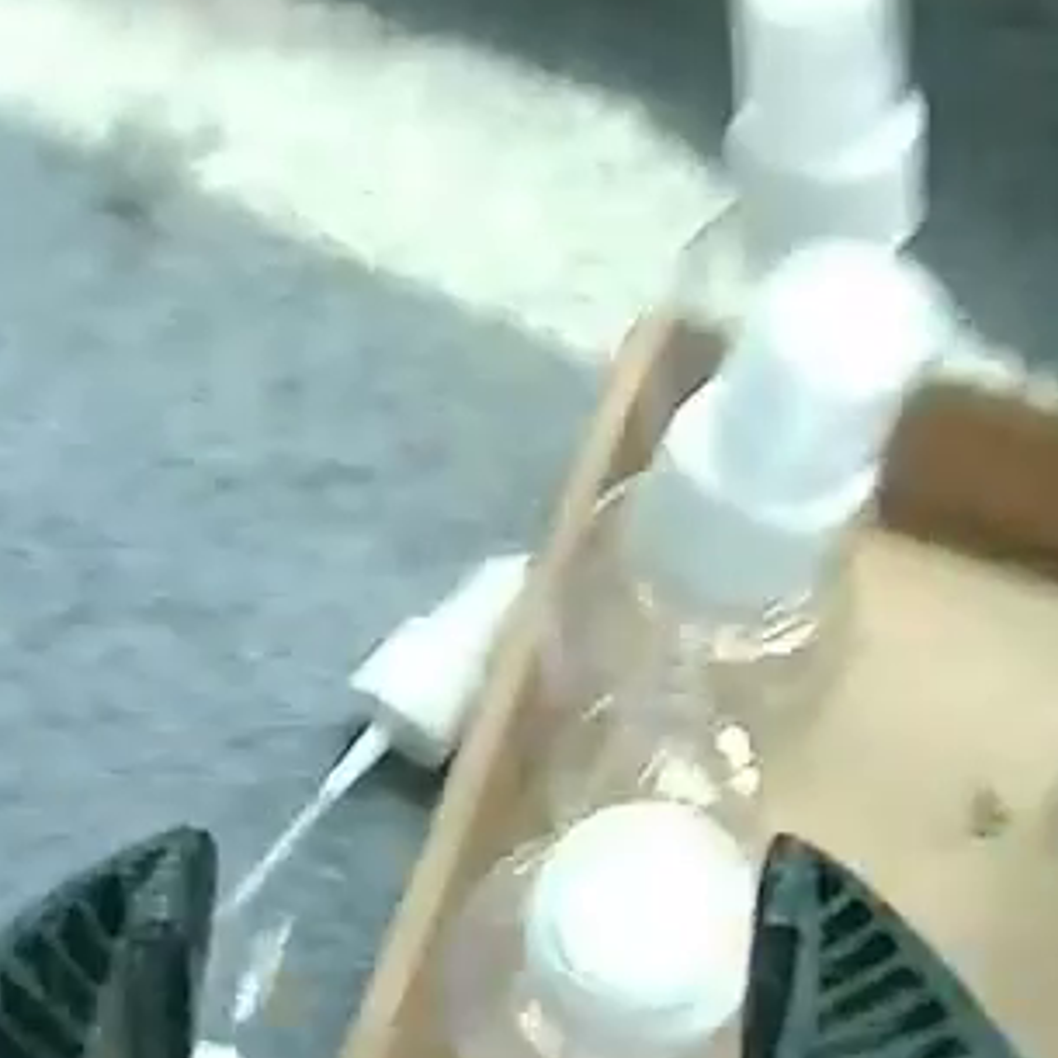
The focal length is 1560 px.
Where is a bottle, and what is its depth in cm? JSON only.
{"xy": [823, 150], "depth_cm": 19.2}
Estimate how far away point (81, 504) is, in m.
0.324
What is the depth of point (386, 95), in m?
0.370
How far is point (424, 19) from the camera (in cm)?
38.1
